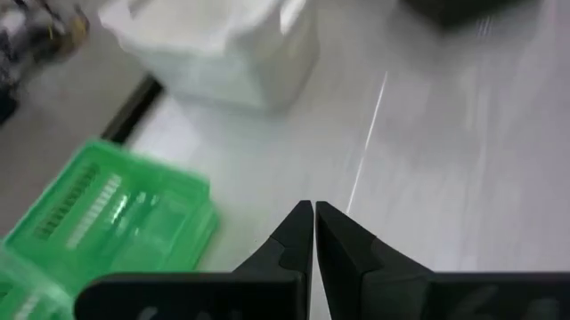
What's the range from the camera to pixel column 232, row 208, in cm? 27.1 cm.
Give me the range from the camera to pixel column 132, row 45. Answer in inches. 11.3 in.
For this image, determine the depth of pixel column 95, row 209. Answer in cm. 28.7 cm.
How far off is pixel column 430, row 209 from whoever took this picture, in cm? 22.9 cm.
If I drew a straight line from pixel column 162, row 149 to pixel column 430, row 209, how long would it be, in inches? 11.0 in.
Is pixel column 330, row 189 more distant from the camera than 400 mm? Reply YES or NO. NO.
